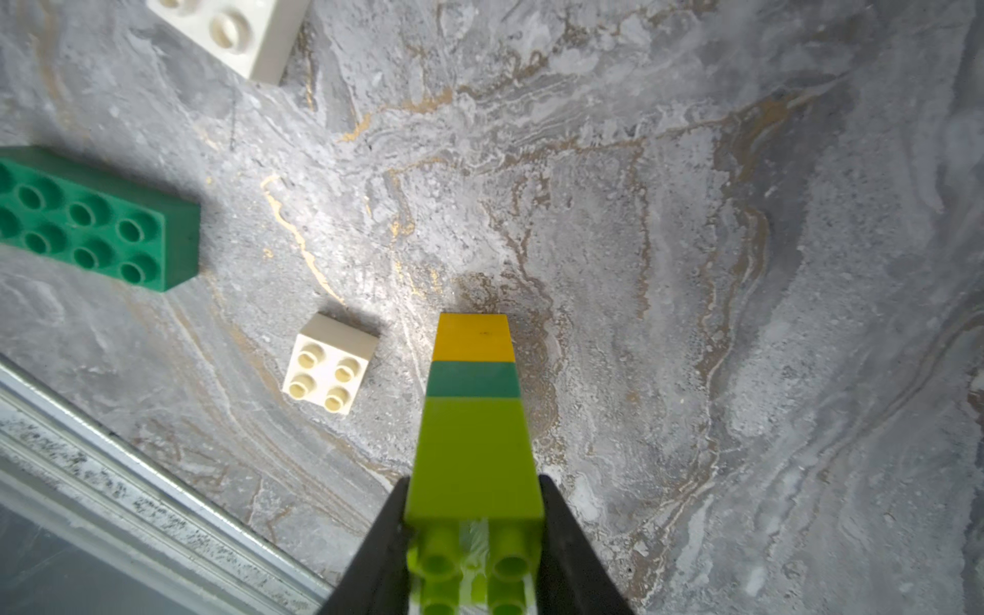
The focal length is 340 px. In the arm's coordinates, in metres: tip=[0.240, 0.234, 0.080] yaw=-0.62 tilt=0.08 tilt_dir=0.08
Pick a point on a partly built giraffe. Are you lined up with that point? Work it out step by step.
Partly built giraffe: pixel (475, 406)
Spot straight below the gripper: (479, 496)
Offset right in the image ~ 0.000 m
Offset up in the image ~ 0.017 m
Image right, in the arm's axes = (cos(yaw), sin(yaw)) = (cos(-0.62), sin(-0.62)) = (0.814, -0.581)
Image up, in the arm's axes = (-sin(yaw), cos(yaw)) = (0.581, 0.814)
Move = offset right * image right + offset up * image up = 0.000 * (0.814, -0.581) + 0.017 * (0.581, 0.814) = (0.010, 0.014) m
Target = tip + move = (0.240, 0.234) + (0.010, 0.014) = (0.250, 0.248) m
Length of the move = sqrt(0.010**2 + 0.014**2) = 0.017 m
Lined up (within 0.02 m)? 0.017 < 0.02, so yes
